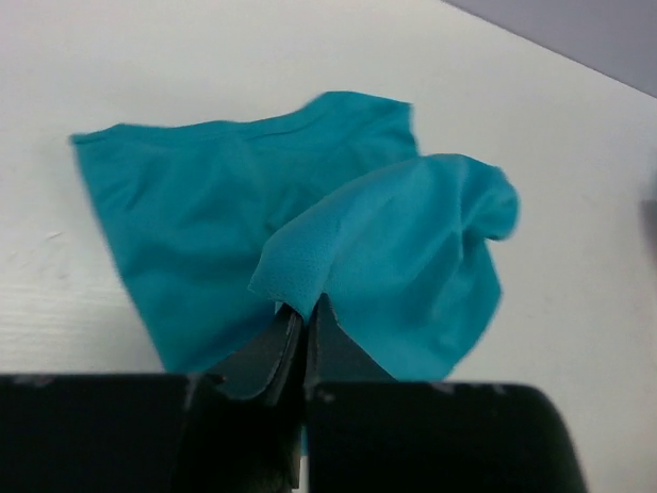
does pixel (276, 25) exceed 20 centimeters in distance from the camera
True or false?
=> True.
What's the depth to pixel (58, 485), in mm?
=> 28 millimeters.
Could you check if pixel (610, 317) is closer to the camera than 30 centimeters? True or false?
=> False.
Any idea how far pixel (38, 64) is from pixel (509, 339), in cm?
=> 39.1 centimeters.
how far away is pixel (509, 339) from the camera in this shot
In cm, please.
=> 35.9 centimeters.
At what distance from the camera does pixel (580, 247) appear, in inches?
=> 16.5 inches.
